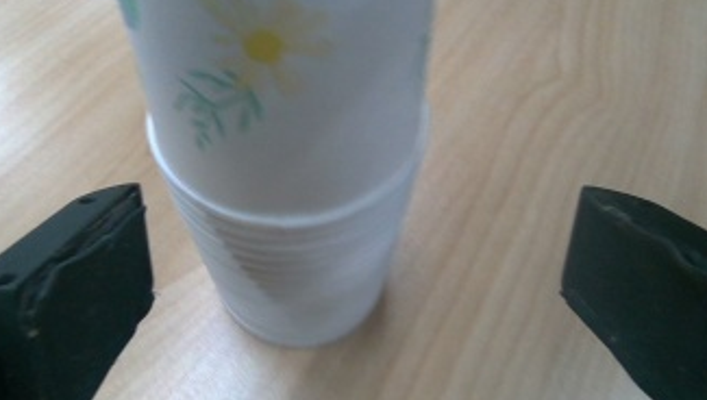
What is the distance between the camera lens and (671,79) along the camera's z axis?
28.2 centimetres

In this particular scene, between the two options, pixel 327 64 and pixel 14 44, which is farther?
pixel 14 44

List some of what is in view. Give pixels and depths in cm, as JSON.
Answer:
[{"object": "flowered top cup", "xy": [275, 72], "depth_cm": 7.7}]

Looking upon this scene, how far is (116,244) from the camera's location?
3.06 inches

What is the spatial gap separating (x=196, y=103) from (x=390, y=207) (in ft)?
0.185

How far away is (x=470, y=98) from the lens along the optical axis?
26.4cm

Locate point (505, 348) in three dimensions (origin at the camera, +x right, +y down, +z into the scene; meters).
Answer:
(0.061, 0.060, 0.190)

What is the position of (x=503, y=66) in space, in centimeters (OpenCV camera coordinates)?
(8.6, -7.7, 28.0)

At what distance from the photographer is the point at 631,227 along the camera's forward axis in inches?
3.05

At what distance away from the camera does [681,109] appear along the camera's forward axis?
26.9 centimetres

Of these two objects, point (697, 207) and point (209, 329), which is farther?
point (697, 207)

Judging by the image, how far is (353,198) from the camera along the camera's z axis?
106 millimetres

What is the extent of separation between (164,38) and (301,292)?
0.268ft

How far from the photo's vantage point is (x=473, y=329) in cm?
19.3

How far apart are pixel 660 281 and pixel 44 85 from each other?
0.291 meters

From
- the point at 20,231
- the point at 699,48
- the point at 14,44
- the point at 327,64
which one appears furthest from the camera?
the point at 699,48

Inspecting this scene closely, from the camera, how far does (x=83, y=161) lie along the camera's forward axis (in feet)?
0.743

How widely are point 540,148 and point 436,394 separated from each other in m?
0.137
